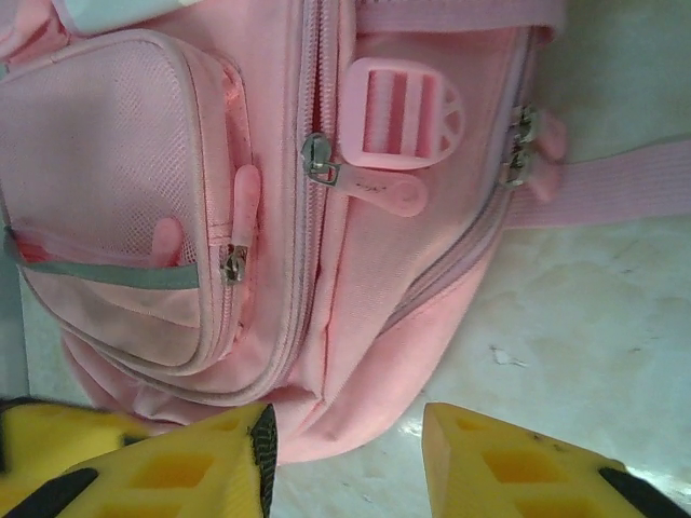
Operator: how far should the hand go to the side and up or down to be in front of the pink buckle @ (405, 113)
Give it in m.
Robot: right by 0.019 / up by 0.057
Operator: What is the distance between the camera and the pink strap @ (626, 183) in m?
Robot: 0.161
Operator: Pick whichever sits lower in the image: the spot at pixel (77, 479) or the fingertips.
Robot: the spot at pixel (77, 479)
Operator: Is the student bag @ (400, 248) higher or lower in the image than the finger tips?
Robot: higher
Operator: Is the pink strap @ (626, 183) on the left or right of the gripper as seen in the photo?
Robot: right
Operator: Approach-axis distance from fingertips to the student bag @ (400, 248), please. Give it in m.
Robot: 0.070
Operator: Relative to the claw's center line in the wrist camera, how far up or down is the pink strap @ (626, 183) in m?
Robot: up by 0.030
